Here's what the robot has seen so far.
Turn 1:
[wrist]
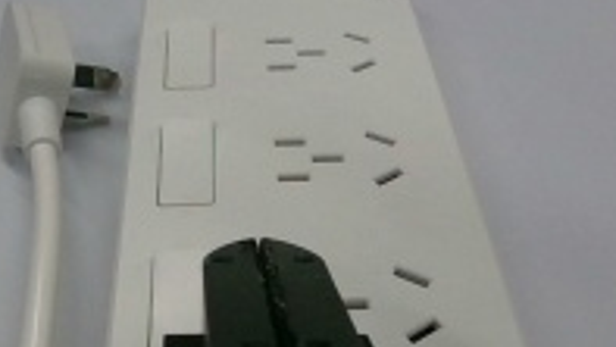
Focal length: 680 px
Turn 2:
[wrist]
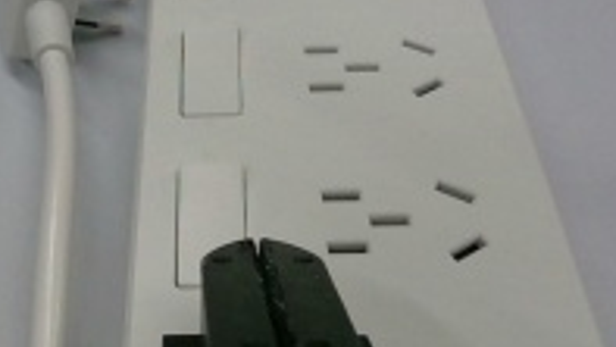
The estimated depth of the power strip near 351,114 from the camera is 0.16 metres.
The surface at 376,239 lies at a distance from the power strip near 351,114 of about 0.03 metres.
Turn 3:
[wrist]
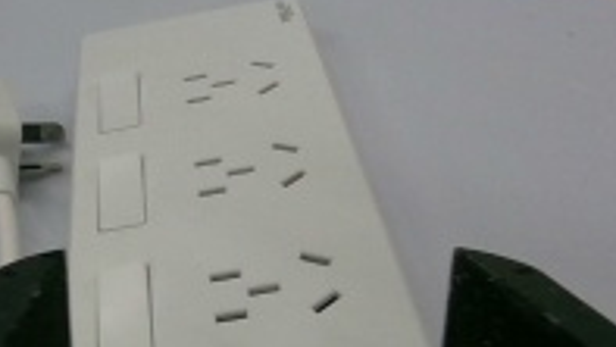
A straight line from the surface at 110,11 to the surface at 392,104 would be 0.15 metres long.
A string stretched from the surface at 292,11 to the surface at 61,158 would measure 0.10 metres.
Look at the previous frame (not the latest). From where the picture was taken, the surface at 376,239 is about 0.13 metres away.
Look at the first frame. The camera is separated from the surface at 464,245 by 0.16 metres.
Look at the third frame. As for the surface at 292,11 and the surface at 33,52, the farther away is the surface at 33,52.
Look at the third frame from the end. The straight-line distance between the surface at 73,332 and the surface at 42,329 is 0.02 metres.
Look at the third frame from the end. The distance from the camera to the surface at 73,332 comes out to 0.16 metres.
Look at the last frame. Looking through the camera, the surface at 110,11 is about 0.32 metres away.
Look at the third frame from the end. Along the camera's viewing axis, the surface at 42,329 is 0.14 metres out.
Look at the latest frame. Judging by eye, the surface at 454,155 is 0.24 metres from the camera.
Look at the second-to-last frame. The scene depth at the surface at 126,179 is 0.17 metres.
